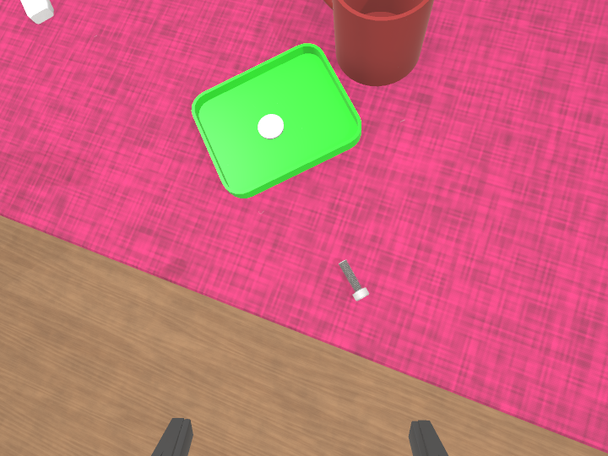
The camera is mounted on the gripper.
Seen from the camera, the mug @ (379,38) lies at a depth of thirty centimetres.
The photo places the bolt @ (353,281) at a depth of thirty-two centimetres.
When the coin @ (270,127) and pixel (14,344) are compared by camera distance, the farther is pixel (14,344).
